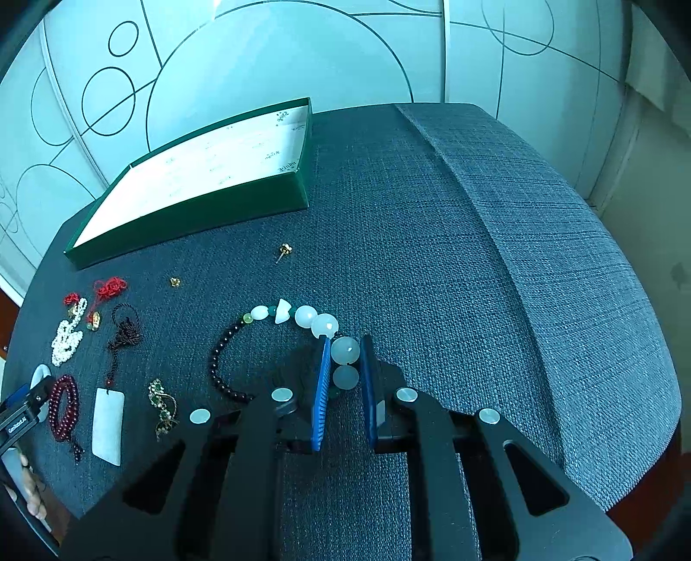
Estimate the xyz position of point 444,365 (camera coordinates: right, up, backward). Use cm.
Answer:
(4.8, -4.2, -11.9)

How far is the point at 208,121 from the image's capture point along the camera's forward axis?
0.356 metres

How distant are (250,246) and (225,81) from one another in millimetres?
341

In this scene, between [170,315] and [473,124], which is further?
[473,124]

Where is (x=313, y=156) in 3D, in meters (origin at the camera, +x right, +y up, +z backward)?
(-0.032, 0.123, -0.244)

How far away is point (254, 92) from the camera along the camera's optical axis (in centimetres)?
33.3

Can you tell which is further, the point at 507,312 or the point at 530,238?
the point at 530,238

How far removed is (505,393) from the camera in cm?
10.4

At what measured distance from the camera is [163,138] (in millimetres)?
356

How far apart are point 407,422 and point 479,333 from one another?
8.0 cm

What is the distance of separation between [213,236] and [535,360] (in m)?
0.240

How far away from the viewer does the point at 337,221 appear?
0.610 ft

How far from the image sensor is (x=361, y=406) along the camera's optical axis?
0.366 feet

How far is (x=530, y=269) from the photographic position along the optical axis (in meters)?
0.143

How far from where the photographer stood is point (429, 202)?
188mm

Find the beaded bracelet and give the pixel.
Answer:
[277,328]

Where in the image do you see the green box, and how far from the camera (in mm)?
(194, 207), 182 mm

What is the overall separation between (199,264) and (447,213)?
18.9 cm

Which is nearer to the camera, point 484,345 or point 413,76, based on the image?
point 484,345
